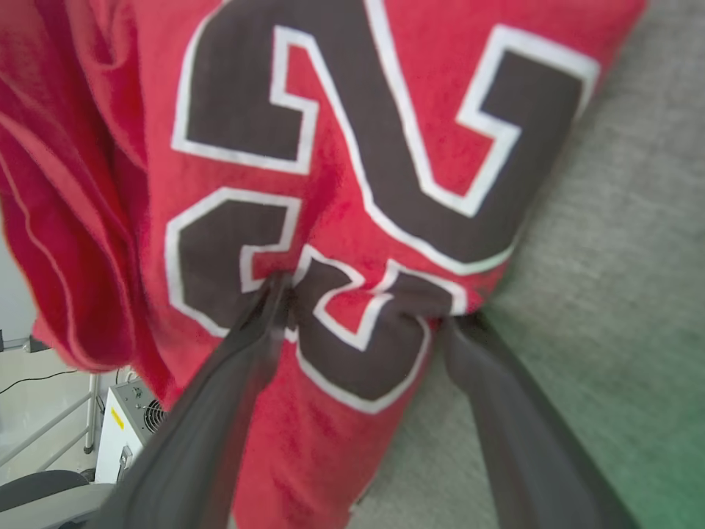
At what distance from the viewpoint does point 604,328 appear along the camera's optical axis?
0.062 metres

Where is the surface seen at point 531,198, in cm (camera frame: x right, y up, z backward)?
(3.3, 1.2, -6.5)

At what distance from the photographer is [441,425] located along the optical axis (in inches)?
3.43

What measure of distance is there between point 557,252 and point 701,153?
2.5cm

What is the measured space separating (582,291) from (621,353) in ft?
0.041

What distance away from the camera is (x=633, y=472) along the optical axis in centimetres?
6.3

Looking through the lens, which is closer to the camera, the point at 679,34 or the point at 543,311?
the point at 679,34

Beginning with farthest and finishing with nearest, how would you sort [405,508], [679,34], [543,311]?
[405,508] > [543,311] > [679,34]

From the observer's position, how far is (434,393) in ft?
0.291

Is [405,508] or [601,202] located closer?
[601,202]

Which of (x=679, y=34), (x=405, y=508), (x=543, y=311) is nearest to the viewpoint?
(x=679, y=34)

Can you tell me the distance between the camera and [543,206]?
0.064 meters

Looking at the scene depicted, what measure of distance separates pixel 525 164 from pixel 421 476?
81 millimetres

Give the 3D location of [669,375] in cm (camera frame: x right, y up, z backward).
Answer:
(5.2, -1.8, -5.7)

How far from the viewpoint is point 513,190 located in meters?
0.064

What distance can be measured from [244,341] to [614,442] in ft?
0.247

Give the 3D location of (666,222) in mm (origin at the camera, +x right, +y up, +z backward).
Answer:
(48, 6, -53)

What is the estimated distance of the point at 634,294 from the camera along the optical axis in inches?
2.29

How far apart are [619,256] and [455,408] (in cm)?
4.8

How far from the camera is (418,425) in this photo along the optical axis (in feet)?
0.303

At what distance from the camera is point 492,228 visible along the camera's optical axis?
0.066m

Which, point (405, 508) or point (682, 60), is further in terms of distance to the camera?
point (405, 508)
